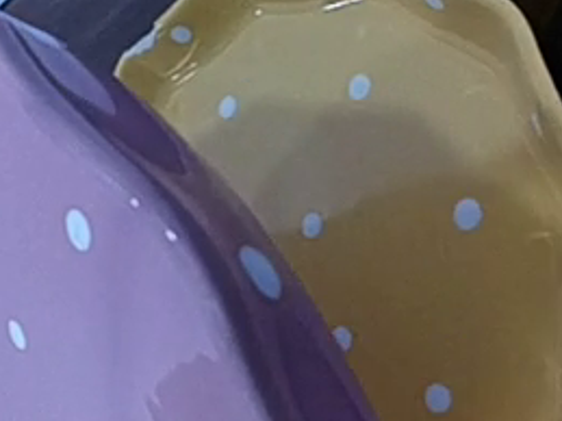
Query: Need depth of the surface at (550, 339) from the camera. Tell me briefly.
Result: The surface at (550, 339) sits 0.155 m from the camera.
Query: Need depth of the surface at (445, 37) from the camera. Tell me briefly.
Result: The surface at (445, 37) sits 0.176 m from the camera.
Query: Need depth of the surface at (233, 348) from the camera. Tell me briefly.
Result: The surface at (233, 348) sits 0.073 m from the camera.
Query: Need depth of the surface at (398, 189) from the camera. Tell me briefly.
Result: The surface at (398, 189) sits 0.185 m from the camera.
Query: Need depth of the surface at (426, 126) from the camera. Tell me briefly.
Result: The surface at (426, 126) sits 0.180 m from the camera.
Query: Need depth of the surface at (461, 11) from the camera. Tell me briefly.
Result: The surface at (461, 11) sits 0.165 m from the camera.
